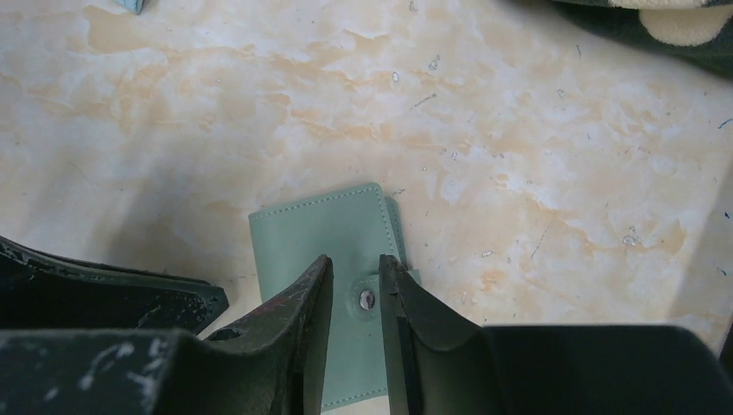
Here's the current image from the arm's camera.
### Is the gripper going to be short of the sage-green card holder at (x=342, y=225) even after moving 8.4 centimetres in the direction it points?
No.

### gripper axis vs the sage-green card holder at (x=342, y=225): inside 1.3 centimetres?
No.

